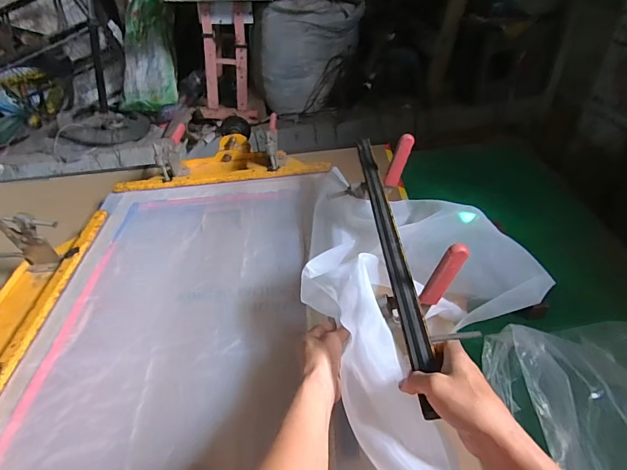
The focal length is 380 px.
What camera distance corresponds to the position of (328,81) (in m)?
1.852

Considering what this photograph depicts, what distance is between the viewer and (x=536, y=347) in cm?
54.2

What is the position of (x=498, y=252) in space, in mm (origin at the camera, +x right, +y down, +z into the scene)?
(306, 30, 629)

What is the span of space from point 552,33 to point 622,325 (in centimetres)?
145.2

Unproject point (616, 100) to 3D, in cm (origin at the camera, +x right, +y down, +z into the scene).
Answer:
(113.3, -50.2, 142.3)

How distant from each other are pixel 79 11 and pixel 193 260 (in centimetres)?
225.8

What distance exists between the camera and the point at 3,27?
212.6cm

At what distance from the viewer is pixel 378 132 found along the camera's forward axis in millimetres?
1833

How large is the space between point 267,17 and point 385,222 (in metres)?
1.538

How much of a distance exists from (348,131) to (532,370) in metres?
1.528

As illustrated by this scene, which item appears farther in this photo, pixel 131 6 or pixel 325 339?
pixel 131 6

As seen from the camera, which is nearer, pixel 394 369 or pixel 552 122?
pixel 394 369

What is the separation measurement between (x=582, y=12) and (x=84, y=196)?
1846mm

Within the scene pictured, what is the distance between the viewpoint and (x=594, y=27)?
1.391 metres

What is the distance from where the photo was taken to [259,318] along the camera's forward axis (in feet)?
2.304

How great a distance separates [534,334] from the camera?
557 millimetres

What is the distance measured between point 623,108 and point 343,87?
115.2 centimetres

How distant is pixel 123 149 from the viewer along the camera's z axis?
1.957 m

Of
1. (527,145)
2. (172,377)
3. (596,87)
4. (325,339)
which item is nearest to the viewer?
(325,339)

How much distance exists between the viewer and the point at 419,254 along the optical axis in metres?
0.681

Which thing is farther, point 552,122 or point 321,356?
point 552,122

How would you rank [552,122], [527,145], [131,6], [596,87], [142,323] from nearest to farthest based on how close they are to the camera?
[142,323]
[527,145]
[596,87]
[552,122]
[131,6]

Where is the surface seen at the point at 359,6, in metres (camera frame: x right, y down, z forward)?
(0.210, -1.041, 1.732)
